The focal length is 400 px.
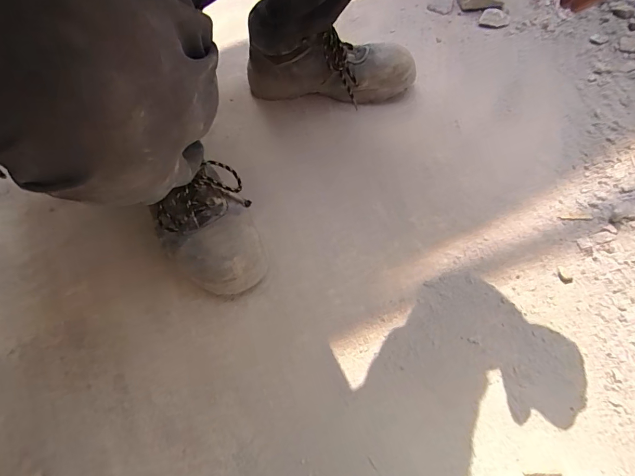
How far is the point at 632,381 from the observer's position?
0.42 metres

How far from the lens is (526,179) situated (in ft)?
1.83

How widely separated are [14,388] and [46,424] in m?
0.07

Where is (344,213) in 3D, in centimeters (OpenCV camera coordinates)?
(3.7, -3.5, 55.7)

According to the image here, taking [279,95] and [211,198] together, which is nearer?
[211,198]

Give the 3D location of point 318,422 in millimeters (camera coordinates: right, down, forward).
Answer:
(1, 185, 416)

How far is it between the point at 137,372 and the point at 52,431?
0.323 feet

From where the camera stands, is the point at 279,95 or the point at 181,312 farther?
the point at 279,95

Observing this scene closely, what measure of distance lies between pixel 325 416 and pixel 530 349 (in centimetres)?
23.0

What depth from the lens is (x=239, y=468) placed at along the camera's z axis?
401mm

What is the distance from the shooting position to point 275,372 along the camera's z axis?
1.450ft

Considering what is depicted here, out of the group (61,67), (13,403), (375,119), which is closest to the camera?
(61,67)

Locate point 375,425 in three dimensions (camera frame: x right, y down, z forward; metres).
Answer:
(0.058, 0.186, 0.414)

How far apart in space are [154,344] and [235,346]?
9.8cm

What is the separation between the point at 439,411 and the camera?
41.7 centimetres

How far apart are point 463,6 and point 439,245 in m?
0.56

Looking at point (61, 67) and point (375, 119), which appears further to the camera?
point (375, 119)

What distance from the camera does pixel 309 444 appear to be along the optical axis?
0.41m

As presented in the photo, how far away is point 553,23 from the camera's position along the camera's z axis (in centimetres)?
75.1

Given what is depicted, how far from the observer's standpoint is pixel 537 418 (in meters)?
0.41

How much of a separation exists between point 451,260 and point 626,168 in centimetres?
29.9

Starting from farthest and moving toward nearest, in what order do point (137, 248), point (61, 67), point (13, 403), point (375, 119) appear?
point (375, 119) → point (137, 248) → point (13, 403) → point (61, 67)

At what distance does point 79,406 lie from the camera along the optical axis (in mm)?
443
